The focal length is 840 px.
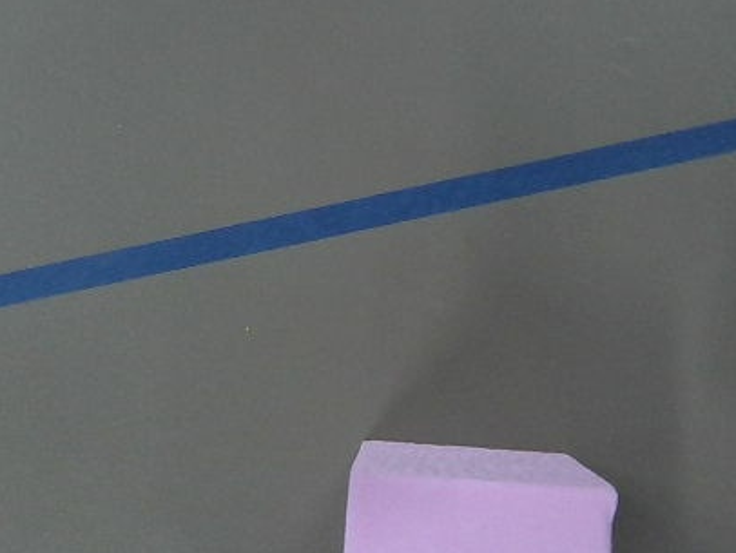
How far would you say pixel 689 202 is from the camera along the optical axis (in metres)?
0.254

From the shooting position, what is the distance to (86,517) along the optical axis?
25.6 cm

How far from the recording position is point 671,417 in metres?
0.250

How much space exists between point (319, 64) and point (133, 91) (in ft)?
0.197

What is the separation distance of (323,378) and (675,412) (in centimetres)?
10.4

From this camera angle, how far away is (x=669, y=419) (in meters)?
0.250

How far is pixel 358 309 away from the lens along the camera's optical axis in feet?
0.842

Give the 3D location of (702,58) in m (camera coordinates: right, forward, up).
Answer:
(0.104, 0.257, 0.068)

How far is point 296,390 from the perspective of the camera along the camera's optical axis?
0.256 meters

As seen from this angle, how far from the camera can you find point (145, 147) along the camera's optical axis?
263 millimetres

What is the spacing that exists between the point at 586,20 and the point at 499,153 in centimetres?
5.1

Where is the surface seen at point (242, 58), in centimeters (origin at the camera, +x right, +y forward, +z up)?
(-4.0, 26.4, 6.9)

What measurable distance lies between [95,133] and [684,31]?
188 mm

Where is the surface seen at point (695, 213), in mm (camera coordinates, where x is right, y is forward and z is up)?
(99, 254, 19)

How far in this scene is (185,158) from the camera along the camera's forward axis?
0.262 m

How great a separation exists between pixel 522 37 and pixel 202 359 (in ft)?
0.463

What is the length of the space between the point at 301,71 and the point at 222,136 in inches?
1.28

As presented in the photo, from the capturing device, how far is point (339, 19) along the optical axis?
0.865ft
